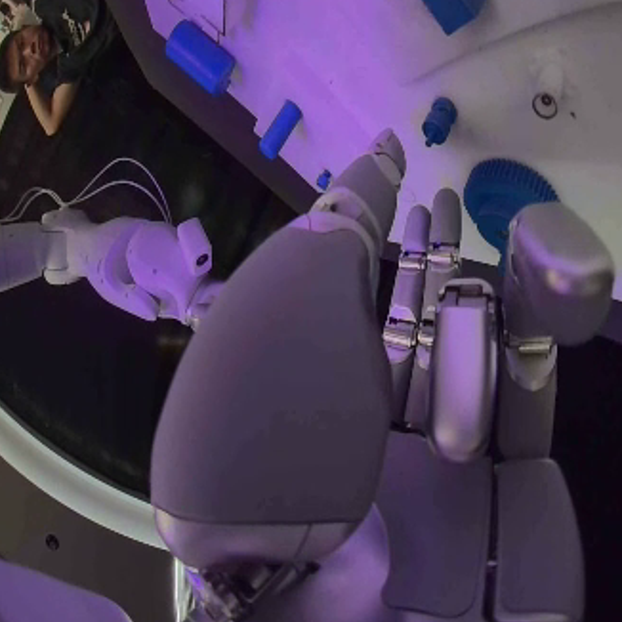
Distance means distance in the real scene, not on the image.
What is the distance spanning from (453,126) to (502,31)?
0.061 meters

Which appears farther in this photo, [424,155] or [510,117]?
[424,155]

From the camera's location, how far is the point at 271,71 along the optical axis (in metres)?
0.168

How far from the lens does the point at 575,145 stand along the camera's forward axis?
59mm

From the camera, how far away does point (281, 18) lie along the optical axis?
11.4 cm

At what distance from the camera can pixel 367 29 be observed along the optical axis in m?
0.084

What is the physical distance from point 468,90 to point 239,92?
0.782 feet

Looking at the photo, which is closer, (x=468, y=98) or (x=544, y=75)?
(x=544, y=75)

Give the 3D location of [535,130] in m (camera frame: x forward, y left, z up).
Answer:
(0.070, -0.093, 0.060)

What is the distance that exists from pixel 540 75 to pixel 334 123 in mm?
146

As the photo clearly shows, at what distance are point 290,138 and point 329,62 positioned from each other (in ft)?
0.376

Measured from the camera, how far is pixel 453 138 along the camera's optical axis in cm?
11.3

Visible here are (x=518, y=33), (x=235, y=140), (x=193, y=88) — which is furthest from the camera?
(x=235, y=140)

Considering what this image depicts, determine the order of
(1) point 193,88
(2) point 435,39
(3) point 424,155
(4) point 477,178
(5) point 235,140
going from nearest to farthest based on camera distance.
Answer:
(2) point 435,39 < (4) point 477,178 < (3) point 424,155 < (1) point 193,88 < (5) point 235,140

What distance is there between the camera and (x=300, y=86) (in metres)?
0.158

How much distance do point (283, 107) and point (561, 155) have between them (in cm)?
18.3

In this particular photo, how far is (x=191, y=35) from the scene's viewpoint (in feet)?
0.511

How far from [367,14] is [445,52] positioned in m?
0.036

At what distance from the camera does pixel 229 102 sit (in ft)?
0.940

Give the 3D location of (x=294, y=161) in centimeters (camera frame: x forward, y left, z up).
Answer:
(27.8, 2.2, 13.7)

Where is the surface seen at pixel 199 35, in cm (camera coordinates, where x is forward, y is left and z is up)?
(15.8, 10.2, 17.8)

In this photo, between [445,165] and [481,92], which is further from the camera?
[445,165]

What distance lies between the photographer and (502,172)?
0.096 m
